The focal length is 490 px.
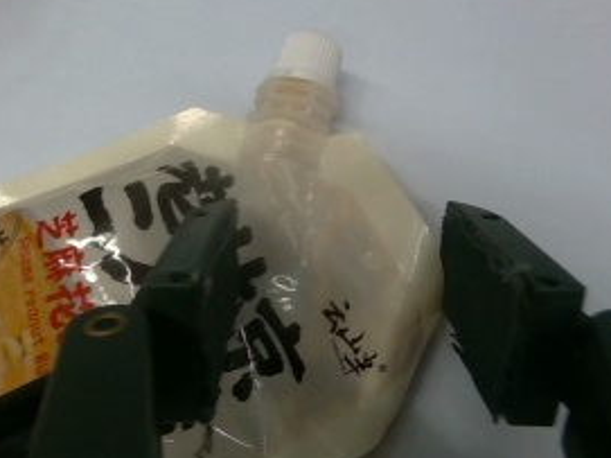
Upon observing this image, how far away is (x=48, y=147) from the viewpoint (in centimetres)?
13.6

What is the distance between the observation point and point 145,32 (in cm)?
15.7

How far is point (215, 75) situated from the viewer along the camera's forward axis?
0.146 m

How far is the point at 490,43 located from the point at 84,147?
122mm

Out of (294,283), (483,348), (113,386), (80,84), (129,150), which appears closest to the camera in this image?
(113,386)

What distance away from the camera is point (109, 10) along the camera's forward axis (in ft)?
0.535

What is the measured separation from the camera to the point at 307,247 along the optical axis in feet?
0.348

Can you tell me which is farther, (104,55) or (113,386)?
(104,55)

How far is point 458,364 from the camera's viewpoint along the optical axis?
104mm

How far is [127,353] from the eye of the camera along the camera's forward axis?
2.39 inches

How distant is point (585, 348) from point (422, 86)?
0.304ft

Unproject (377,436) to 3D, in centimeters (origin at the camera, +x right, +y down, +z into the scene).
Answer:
(1.3, 3.7, 8.9)

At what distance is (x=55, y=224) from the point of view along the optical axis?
10.6cm

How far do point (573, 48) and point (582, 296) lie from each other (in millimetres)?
106

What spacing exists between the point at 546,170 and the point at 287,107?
0.067 metres

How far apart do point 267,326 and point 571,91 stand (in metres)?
0.107

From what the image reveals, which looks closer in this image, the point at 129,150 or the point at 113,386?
the point at 113,386

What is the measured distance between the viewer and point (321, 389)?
9.2 cm

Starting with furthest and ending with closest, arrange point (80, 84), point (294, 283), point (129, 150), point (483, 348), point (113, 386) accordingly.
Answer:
point (80, 84)
point (129, 150)
point (294, 283)
point (483, 348)
point (113, 386)

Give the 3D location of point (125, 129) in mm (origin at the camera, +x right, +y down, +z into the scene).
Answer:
(-52, -28, 138)

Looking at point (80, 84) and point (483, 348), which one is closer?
point (483, 348)

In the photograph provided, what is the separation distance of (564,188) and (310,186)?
63 millimetres

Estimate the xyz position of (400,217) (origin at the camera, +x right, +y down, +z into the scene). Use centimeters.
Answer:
(2.0, -0.2, 10.4)
